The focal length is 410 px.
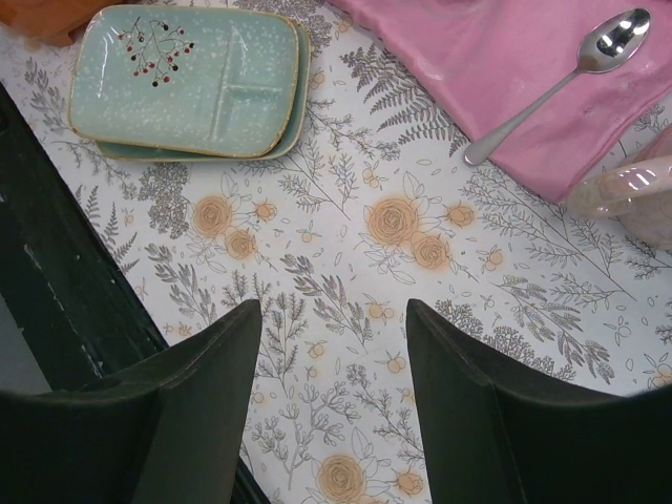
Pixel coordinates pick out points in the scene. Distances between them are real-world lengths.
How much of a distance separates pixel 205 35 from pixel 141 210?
0.587 feet

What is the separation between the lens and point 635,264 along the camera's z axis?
30.9cm

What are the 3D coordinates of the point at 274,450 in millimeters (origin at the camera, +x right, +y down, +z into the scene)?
(-53, 168, 355)

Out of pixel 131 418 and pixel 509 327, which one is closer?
pixel 131 418

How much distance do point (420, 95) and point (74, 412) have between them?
0.368 meters

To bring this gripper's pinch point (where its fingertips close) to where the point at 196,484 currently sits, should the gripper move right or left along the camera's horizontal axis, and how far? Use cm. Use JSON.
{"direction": "left", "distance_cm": 2.7}

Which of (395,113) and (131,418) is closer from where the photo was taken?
(131,418)

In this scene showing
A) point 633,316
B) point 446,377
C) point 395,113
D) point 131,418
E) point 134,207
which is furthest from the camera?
point 134,207

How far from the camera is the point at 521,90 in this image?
33.7 cm

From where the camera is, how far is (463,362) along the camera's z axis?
87mm

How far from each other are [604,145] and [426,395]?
0.283 m

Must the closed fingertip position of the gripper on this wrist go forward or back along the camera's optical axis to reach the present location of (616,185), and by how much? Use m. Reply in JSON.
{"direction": "forward", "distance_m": 0.088}

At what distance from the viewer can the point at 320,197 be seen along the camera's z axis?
0.370m

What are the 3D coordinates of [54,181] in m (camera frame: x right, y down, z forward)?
(-0.308, -0.082, 0.445)

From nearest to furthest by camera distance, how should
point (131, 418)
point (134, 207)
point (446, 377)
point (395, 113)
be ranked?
point (131, 418) < point (446, 377) < point (395, 113) < point (134, 207)

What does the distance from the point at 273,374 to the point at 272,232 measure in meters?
0.126

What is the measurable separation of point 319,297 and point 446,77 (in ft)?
0.706

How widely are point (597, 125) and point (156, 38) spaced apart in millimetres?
394

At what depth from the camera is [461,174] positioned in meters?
0.345

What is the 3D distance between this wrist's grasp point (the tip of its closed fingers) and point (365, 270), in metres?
0.207

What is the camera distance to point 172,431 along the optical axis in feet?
0.231

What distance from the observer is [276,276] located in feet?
1.219

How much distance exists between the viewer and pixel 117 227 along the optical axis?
41.4cm

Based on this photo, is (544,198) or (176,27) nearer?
(544,198)

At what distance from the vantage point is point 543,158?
318 millimetres

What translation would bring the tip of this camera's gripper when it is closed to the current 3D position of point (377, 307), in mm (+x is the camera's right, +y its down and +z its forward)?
(36, 23, 199)

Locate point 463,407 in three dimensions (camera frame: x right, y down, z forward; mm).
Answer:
(25, 30, 81)
